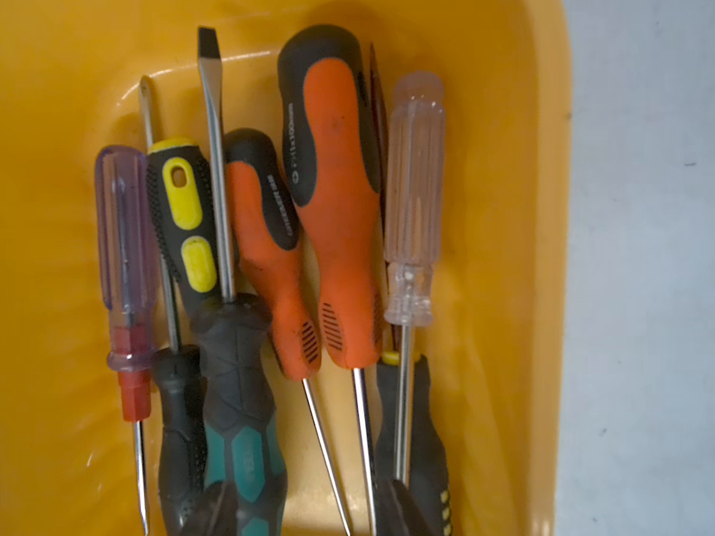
Across and up/down, how far is the yellow storage box at pixel (68, 6) from where the TCP is pointing, in mm?
71 mm left, 101 mm up

Depth to the yellow storage box at pixel (68, 6), please. Measure in mm.
~118 mm

